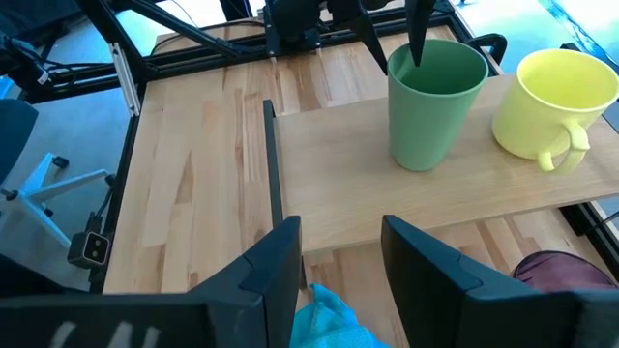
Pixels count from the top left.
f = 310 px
Where should a robot be, left or right of the yellow mug, to pull it away from the side edge of the picture it's nearest?
1) right
2) left
2
After a horizontal flip of the image, would the green cup sit on the left side of the yellow mug?
1) yes
2) no
2
Of the two sideways gaps around the green cup, is the gap to the left border the smaller one?
1) no
2) yes
1
